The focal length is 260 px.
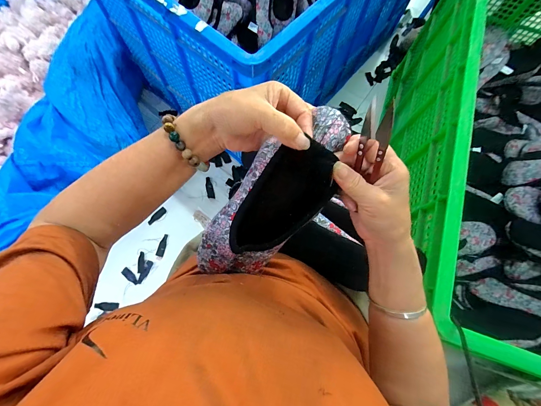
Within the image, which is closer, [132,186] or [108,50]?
[132,186]

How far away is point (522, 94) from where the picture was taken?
0.86m

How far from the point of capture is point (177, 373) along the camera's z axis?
0.18 meters

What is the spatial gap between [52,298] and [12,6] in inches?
55.52

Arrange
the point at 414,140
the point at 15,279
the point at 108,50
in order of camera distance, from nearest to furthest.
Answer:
the point at 15,279, the point at 414,140, the point at 108,50

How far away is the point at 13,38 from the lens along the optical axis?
916mm

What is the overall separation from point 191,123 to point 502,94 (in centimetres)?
109.7

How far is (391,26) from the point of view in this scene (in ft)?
3.79

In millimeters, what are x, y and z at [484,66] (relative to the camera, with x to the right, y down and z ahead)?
(750, -478, 922)

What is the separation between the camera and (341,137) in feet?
0.85

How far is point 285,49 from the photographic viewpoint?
1.787ft

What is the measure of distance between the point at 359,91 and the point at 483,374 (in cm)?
104.8

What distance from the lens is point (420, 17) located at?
128.7cm

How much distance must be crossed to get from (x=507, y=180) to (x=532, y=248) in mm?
194

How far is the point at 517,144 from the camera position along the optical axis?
0.82 meters

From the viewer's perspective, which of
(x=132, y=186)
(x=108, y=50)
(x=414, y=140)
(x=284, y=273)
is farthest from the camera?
(x=108, y=50)

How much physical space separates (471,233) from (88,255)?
0.86 meters

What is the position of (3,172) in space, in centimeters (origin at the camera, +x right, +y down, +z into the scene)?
(-86.6, -9.8, 85.2)

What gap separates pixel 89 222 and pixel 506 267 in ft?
3.13

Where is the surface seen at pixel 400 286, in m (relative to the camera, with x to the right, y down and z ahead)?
(0.134, 0.086, 0.273)

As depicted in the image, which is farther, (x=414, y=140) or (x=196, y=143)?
(x=414, y=140)

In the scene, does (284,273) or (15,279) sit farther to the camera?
(284,273)

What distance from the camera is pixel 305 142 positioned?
0.24 meters
